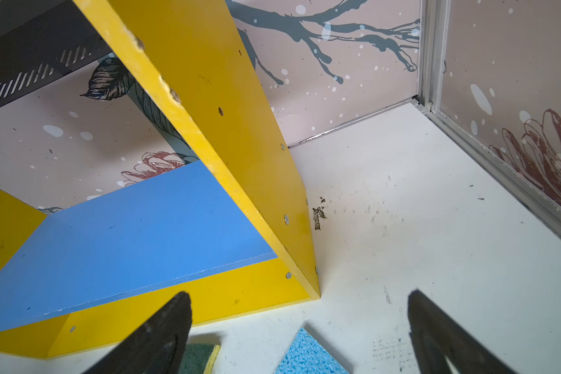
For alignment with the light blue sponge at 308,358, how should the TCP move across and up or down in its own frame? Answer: 1 centimetre to the right, then 21 centimetres down
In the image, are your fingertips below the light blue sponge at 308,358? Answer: no
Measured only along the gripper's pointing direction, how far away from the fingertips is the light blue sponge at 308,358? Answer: 8 centimetres
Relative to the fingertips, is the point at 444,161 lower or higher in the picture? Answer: higher
